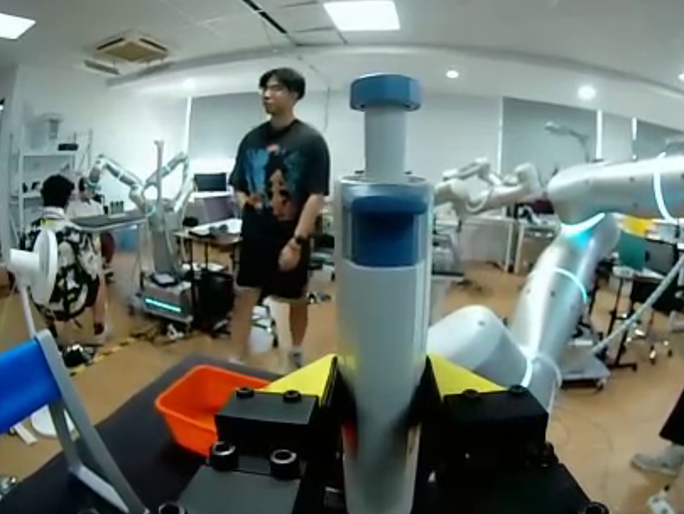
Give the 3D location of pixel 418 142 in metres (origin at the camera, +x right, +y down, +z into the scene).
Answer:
(1.058, -1.602, 4.791)

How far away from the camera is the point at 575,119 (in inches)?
165.66

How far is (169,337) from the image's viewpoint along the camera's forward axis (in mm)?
2387

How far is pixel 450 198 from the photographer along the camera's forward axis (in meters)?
1.661

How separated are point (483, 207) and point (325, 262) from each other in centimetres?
198.8

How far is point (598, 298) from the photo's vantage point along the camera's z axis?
3166 mm

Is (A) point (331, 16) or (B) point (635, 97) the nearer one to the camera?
(A) point (331, 16)

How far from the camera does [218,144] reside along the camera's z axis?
219.12 inches

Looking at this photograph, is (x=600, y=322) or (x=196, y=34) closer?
(x=600, y=322)

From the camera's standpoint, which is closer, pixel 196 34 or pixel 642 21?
pixel 642 21

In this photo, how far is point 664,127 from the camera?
148.03 inches

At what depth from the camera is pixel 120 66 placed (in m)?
3.524

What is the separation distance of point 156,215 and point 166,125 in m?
3.660

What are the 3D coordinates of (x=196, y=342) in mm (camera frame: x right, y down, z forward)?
(-1050, 623, 2393)

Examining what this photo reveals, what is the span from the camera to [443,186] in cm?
164.2

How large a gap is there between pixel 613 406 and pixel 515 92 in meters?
4.072

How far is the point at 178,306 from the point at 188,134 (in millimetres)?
4277
